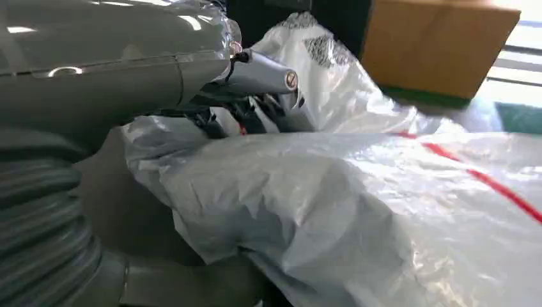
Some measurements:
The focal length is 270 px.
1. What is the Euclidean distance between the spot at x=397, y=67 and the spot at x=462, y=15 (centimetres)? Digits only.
8.3
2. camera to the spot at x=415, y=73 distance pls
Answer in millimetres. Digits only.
353
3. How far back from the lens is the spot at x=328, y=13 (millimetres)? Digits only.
240
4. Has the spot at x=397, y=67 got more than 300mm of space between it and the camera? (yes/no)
yes
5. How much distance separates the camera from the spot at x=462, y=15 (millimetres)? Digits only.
301
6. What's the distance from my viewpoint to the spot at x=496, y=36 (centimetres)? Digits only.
30.6
